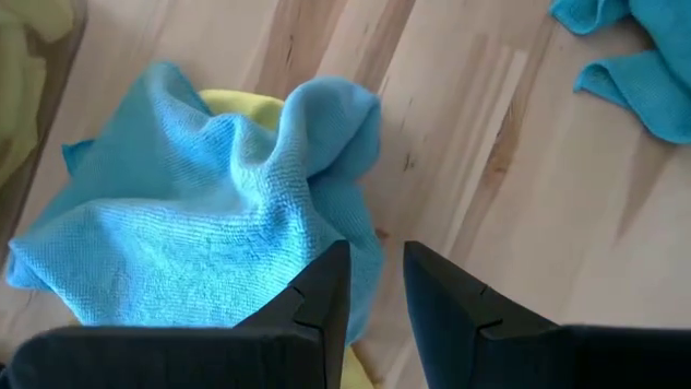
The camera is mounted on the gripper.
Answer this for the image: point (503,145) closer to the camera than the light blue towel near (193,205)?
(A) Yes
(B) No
B
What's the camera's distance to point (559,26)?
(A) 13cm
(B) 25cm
B
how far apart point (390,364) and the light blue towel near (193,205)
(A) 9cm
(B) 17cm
B
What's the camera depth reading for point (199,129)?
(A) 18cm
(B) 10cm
A
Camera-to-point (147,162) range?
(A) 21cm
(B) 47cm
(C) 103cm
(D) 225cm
A
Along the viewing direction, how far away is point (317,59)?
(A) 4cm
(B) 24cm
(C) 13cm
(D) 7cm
B
